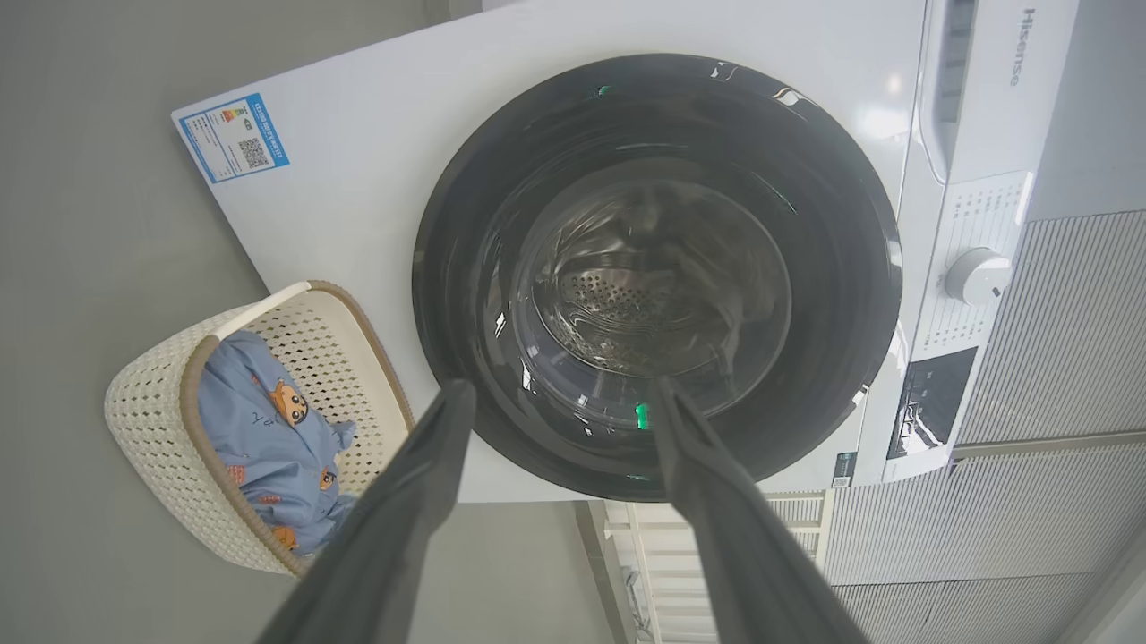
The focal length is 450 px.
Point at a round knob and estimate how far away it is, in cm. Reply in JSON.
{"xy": [977, 275], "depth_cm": 41.7}
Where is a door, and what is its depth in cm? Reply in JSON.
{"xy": [465, 233], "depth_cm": 40.8}
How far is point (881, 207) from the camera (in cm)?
37.4
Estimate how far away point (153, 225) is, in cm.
42.4
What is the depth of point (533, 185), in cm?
39.5
